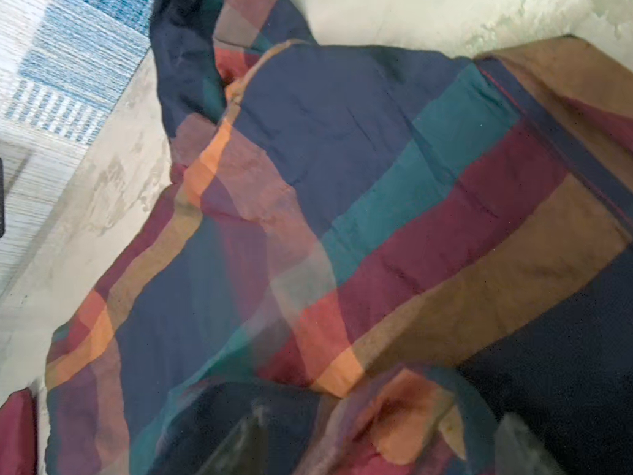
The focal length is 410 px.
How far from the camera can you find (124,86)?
0.633m

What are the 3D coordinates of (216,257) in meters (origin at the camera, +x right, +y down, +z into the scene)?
(-0.079, 0.014, 0.363)

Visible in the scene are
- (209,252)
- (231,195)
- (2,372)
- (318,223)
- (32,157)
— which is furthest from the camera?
(2,372)

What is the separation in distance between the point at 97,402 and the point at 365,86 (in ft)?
1.396

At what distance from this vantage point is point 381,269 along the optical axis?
21.3 centimetres

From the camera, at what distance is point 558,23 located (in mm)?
189

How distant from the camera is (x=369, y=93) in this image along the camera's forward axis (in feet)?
0.723

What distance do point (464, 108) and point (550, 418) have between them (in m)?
0.125

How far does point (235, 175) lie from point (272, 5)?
14.0 centimetres

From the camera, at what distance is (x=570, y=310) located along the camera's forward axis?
146 mm

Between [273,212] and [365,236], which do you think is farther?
[273,212]

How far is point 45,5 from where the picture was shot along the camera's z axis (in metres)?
0.534

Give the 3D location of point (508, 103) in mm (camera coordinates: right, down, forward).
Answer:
(84, -54, 166)

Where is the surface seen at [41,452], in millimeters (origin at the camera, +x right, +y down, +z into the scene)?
(-321, 238, 573)

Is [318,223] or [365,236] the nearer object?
[365,236]

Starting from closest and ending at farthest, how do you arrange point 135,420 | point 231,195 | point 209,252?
point 231,195 < point 209,252 < point 135,420

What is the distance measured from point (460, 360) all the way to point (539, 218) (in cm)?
6.6

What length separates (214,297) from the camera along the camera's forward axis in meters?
0.357

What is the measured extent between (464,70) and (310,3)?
0.208m

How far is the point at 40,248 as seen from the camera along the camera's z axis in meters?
0.731

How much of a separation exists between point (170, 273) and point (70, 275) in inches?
10.90

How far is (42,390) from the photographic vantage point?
612mm

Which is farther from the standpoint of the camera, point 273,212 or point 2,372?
point 2,372
